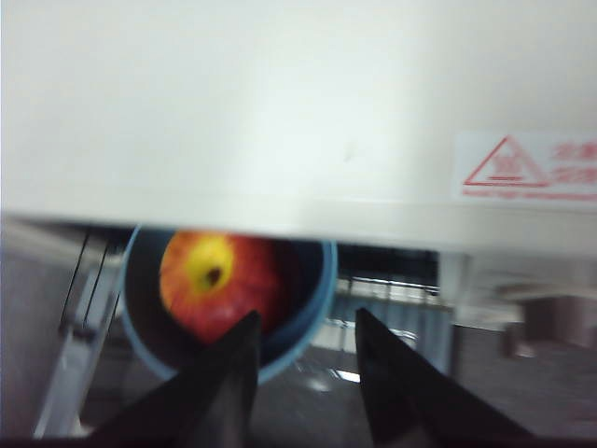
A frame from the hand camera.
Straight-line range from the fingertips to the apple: 9.9 cm.
